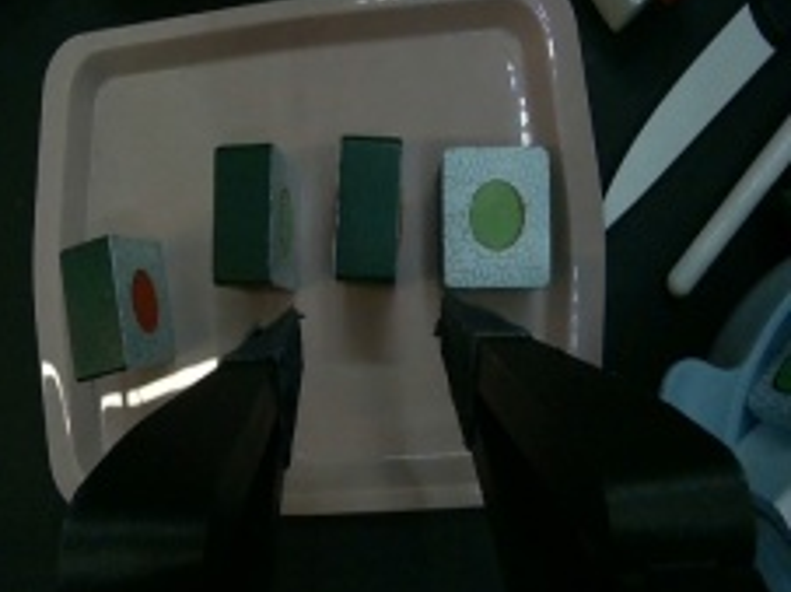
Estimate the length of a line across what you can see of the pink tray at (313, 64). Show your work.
True size: about 21.7 cm
Opposite edges: (35, 275), (604, 232)
Size in the image = sqrt((604 - 35)^2 + (275 - 232)^2) = 571 px
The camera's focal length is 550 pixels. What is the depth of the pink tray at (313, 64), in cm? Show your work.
Distance = focal length * true size / size in the image = 550 * 21.7 / 571 = 20.9 cm
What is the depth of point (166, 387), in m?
0.215
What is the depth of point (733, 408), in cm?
14.9
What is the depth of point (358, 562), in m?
0.202
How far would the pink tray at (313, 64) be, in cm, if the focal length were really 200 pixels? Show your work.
Distance = focal length * true size / size in the image = 200 * 21.7 / 571 = 7.6 cm
